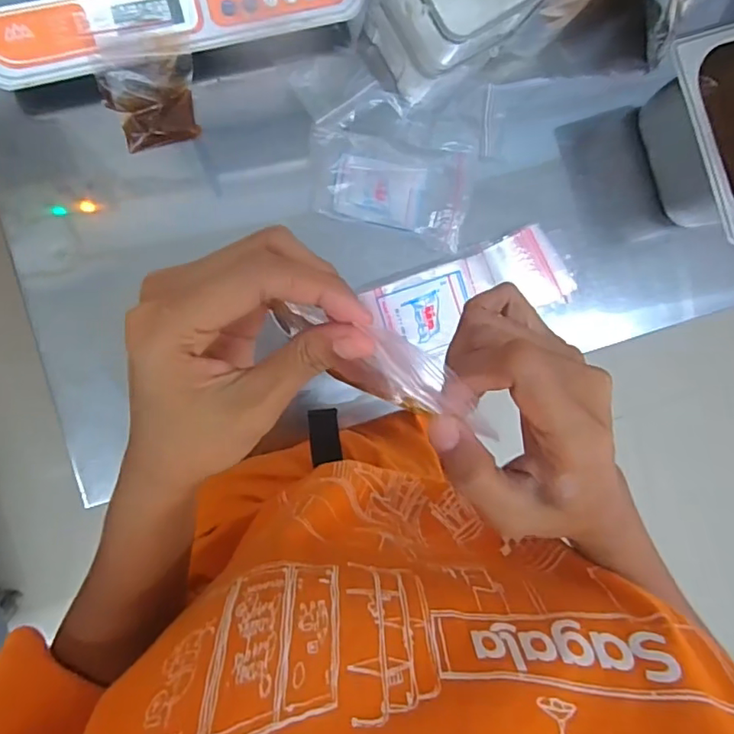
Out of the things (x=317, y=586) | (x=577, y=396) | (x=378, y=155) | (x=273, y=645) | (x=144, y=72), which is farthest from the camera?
(x=378, y=155)

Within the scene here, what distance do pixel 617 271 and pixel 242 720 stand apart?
0.556 meters

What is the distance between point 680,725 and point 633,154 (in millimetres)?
535

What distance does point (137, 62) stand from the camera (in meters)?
0.424

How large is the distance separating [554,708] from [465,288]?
1.166 feet

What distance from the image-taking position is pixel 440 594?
0.259 metres

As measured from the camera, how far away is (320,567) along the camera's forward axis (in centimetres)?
25.5

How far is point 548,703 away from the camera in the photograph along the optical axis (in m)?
0.215

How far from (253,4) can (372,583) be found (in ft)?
1.507

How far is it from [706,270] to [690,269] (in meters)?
0.014

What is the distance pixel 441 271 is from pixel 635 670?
1.144 feet

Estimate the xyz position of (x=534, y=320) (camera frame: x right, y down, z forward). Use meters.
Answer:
(0.074, -0.022, 0.248)

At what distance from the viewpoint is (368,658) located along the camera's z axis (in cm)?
22.3

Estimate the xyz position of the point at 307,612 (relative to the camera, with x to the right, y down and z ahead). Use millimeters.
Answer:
(-25, 99, 232)

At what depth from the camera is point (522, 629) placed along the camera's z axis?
239 mm

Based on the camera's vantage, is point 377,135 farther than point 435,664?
Yes

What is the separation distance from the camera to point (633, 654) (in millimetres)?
233

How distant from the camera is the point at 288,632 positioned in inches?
8.83

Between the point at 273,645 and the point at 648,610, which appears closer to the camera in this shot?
the point at 273,645

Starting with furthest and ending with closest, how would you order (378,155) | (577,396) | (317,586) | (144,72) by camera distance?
(378,155) → (144,72) → (317,586) → (577,396)

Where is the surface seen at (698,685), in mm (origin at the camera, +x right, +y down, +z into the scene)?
(125, 119, 227)

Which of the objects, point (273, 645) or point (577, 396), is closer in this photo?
point (577, 396)

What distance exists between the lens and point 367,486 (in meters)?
0.352
